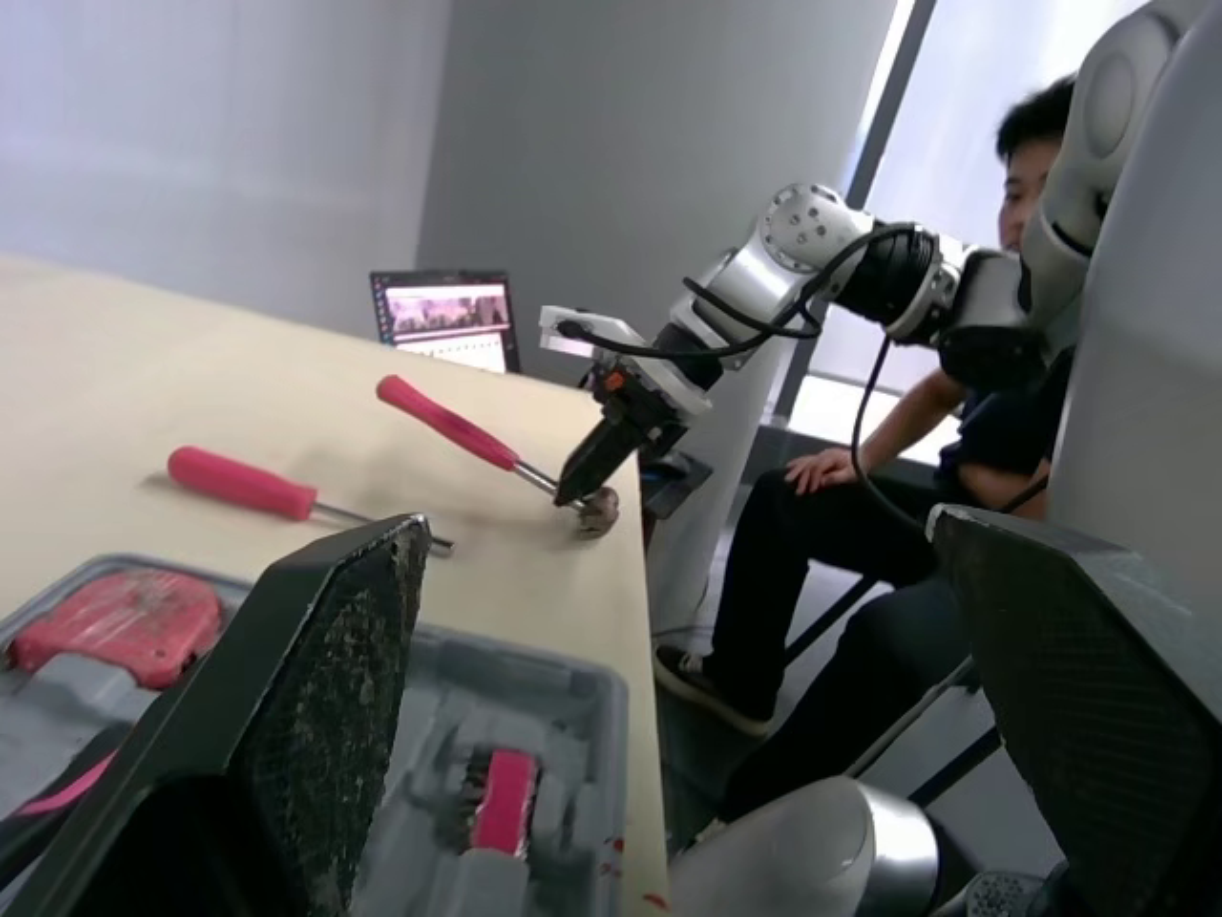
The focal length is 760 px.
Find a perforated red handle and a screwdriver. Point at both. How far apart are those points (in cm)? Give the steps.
Perforated red handle: at (396, 392), depth ≈ 49.4 cm
Screwdriver: at (243, 486), depth ≈ 42.6 cm
Offset across the image ≈ 9.0 cm
Depth offset = 49.4 - 42.6 = 6.8 cm
Distance = √(offset across the image² + depth offset²) = √(9.0² + 6.8²) = 11.3 cm
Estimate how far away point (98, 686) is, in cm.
26.0
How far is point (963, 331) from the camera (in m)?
0.42
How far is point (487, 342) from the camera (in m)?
1.14
